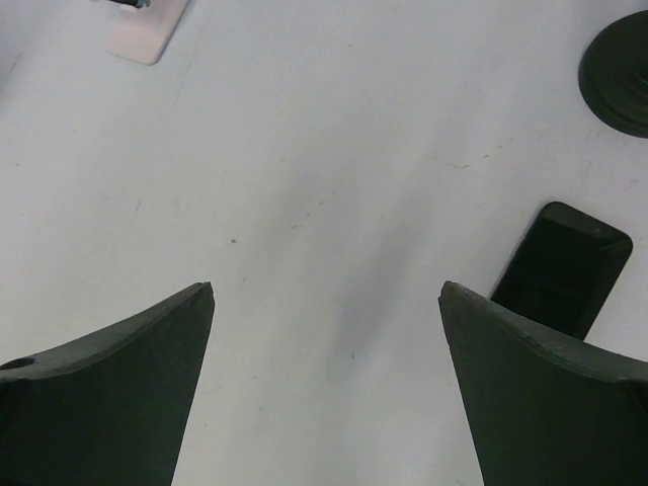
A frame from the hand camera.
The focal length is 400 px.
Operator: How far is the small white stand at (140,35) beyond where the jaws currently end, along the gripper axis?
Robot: I'd say 13.8 inches.
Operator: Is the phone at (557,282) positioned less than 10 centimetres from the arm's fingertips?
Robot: no
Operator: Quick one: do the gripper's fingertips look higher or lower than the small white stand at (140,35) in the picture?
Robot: The gripper's fingertips are lower in the picture.
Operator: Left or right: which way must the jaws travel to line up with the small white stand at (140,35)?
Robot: Left, judging by the image.
